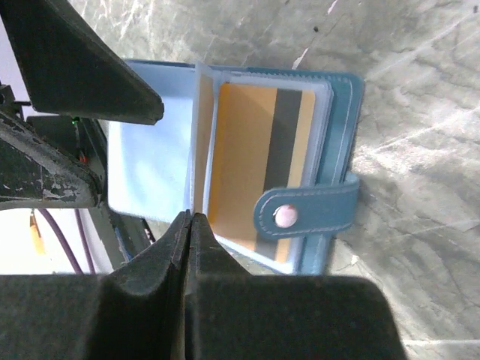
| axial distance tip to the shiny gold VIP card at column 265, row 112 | 45 millimetres |
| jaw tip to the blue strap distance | 60 millimetres |
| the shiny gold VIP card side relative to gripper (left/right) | Right |
